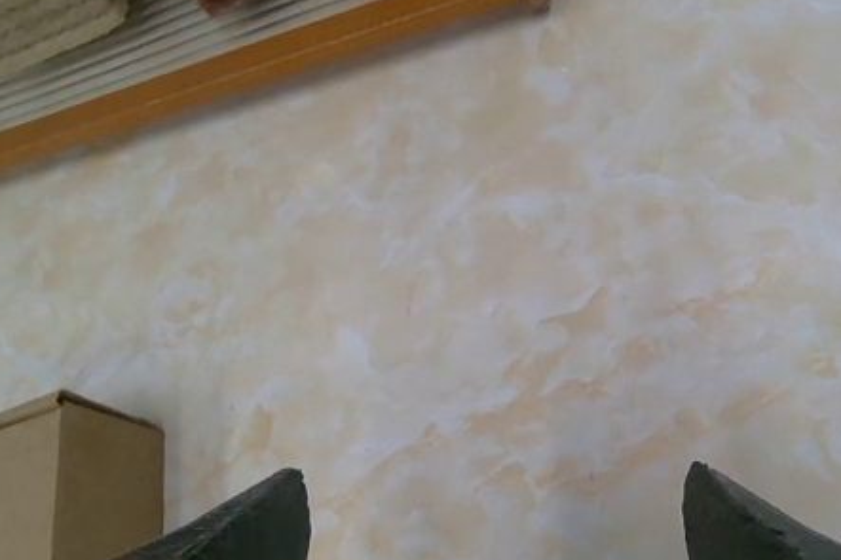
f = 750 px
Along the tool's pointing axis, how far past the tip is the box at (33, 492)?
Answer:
6.0 cm.
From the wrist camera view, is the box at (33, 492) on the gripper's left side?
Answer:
Yes.
